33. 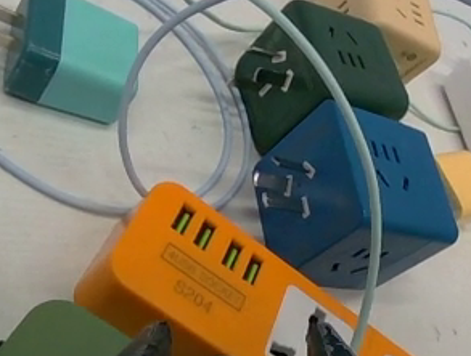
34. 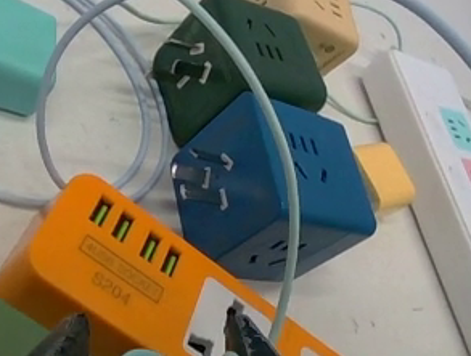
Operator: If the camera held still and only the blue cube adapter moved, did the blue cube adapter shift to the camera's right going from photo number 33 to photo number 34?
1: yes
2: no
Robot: 2: no
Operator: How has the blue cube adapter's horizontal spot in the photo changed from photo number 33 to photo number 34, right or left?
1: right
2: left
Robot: 2: left
